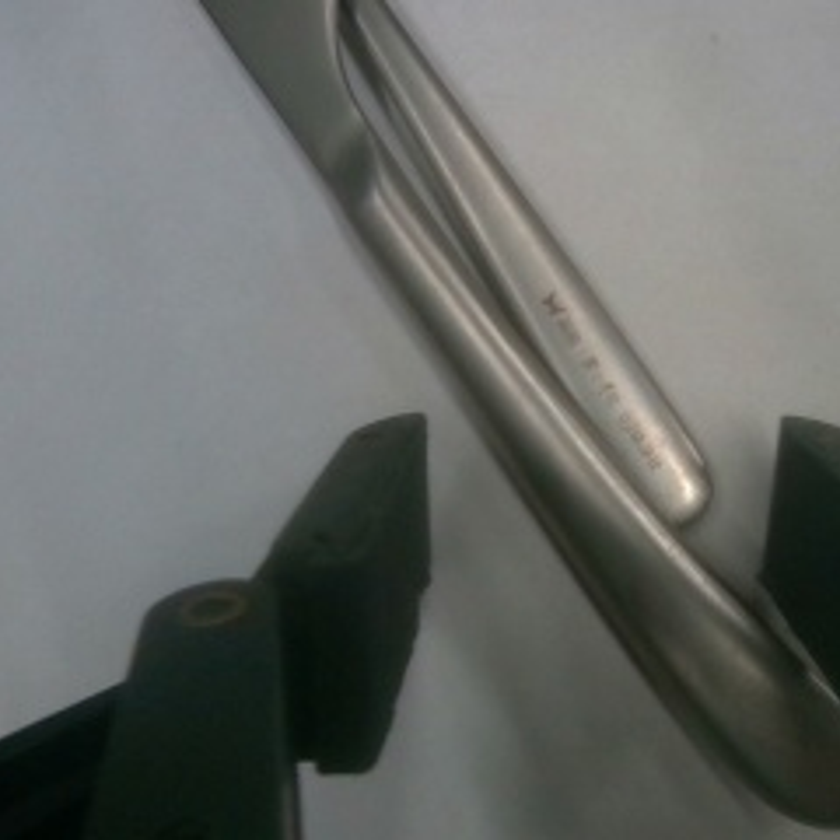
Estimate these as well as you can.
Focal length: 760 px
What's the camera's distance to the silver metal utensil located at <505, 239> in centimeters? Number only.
11.9

